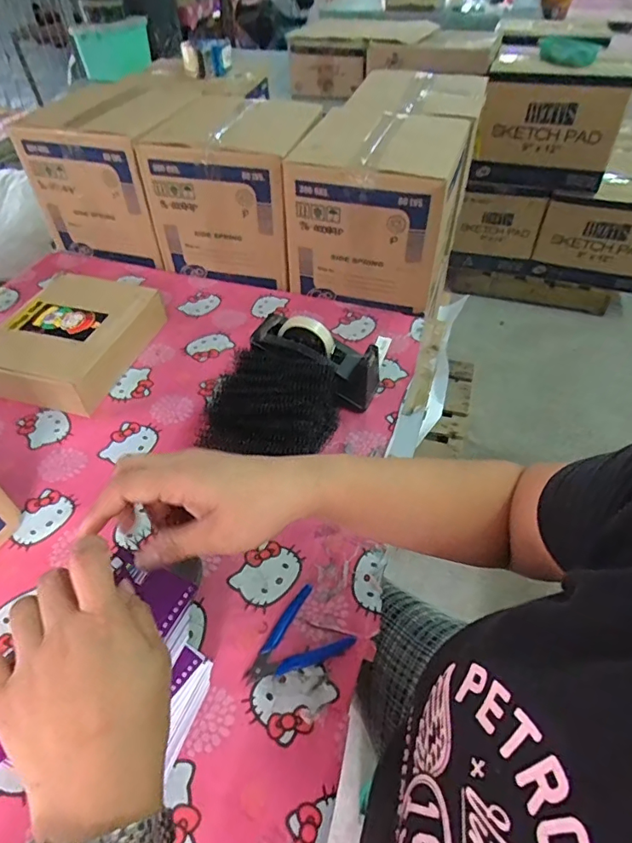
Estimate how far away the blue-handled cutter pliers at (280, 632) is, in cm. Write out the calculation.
Opposite edges: (248, 673), (356, 639)
True size across the view: about 12.7 cm
Apparent size = sqrt((356 - 248)^2 + (673 - 639)^2) = 113 px
Focal length: about 490 px
Depth = focal length * true size / apparent size = 490 * 12.7 / 113 = 55.1 cm
